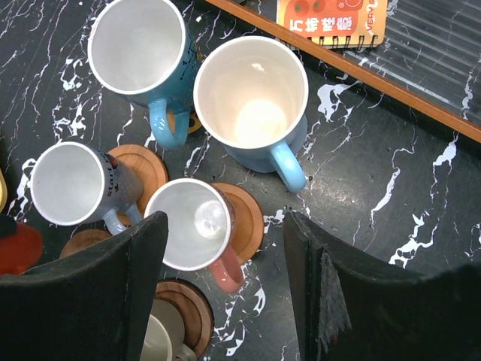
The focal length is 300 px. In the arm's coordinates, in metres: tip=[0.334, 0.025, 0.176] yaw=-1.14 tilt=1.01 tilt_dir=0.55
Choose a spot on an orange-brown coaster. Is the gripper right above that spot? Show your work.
Orange-brown coaster: at (248, 236)
Where the gripper would land: (256, 217)
Offset right in the image ~ -0.010 m
Offset up in the image ~ -0.019 m
Image right, in the arm's axes = (cos(yaw), sin(yaw)) = (cos(-1.14), sin(-1.14)) = (0.418, -0.909)
Image up, in the arm's axes = (-sin(yaw), cos(yaw)) = (0.909, 0.418)
Move = offset right * image right + offset up * image up = -0.010 * (0.418, -0.909) + (-0.019) * (0.909, 0.418) = (-0.021, 0.001) m
Target = tip + move = (0.334, 0.025) + (-0.021, 0.001) = (0.313, 0.026) m
Length of the move = sqrt((-0.021)**2 + 0.001**2) = 0.021 m
Lined up (within 0.02 m)? 0.021 >= 0.02, so no
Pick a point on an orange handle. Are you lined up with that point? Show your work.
Orange handle: at (226, 270)
Where the gripper would land: (256, 217)
Offset right in the image ~ -0.017 m
Offset up in the image ~ -0.040 m
Image right, in the arm's axes = (cos(yaw), sin(yaw)) = (cos(-1.14), sin(-1.14)) = (0.418, -0.909)
Image up, in the arm's axes = (-sin(yaw), cos(yaw)) = (0.909, 0.418)
Move = offset right * image right + offset up * image up = -0.017 * (0.418, -0.909) + (-0.040) * (0.909, 0.418) = (-0.043, -0.001) m
Target = tip + move = (0.334, 0.025) + (-0.043, -0.001) = (0.291, 0.024) m
Length of the move = sqrt((-0.043)**2 + (-0.001)**2) = 0.043 m
Lined up (within 0.02 m)? 0.043 >= 0.02, so no
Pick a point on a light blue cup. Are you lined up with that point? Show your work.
Light blue cup: at (143, 52)
Where the gripper would land: (256, 217)
Offset right in the image ~ -0.098 m
Offset up in the image ~ 0.153 m
Image right, in the arm's axes = (cos(yaw), sin(yaw)) = (cos(-1.14), sin(-1.14)) = (0.418, -0.909)
Image up, in the arm's axes = (-sin(yaw), cos(yaw)) = (0.909, 0.418)
Move = offset right * image right + offset up * image up = -0.098 * (0.418, -0.909) + 0.153 * (0.909, 0.418) = (0.098, 0.153) m
Target = tip + move = (0.334, 0.025) + (0.098, 0.153) = (0.432, 0.178) m
Length of the move = sqrt(0.098**2 + 0.153**2) = 0.182 m
Lined up (within 0.02 m)? 0.182 >= 0.02, so no
